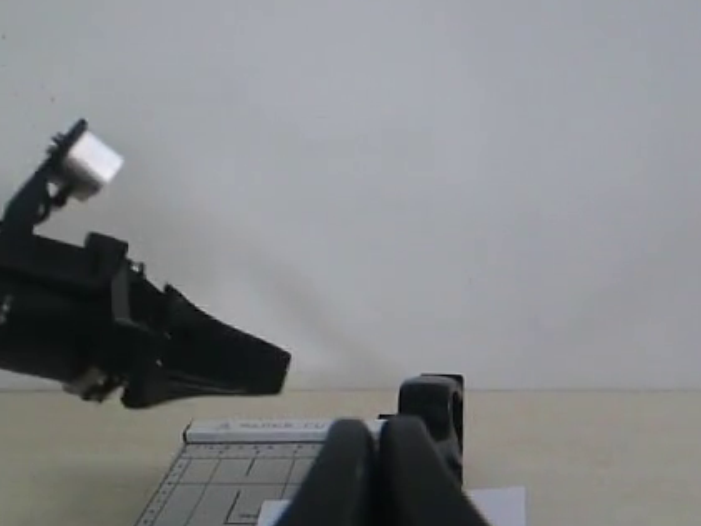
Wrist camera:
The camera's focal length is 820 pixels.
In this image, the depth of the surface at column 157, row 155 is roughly 26.5 inches.
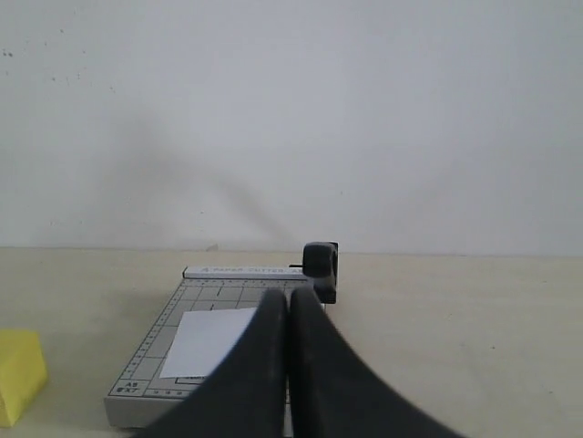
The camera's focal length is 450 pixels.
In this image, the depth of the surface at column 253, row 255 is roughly 28.0 inches.
